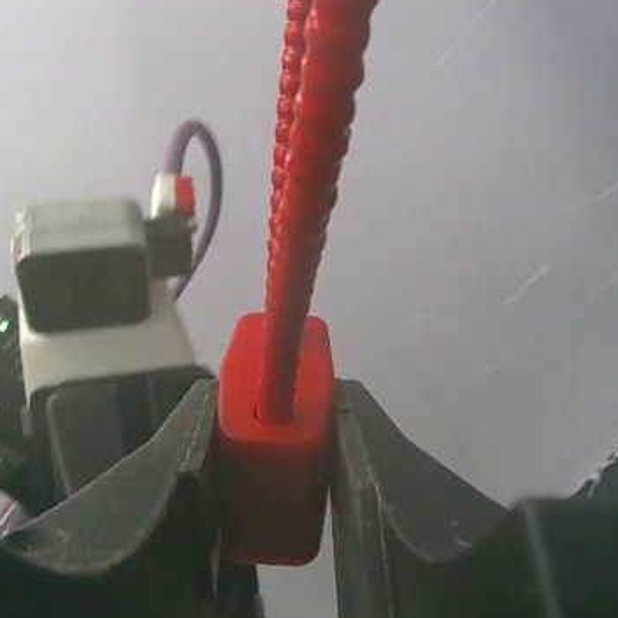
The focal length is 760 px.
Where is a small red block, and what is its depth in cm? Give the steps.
Position in the image: (271, 455)
Edge pixels: (216, 436), (333, 442)
Apparent span = √((333 − 216)² + (442 − 436)²) = 117 px
Real span ≈ 1.8 cm
Depth = focal length × real span / apparent span = 760 × 1.8 / 117 = 11.7 cm
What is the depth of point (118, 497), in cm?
8.7
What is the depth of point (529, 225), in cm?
68.4
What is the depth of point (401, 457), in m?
0.100
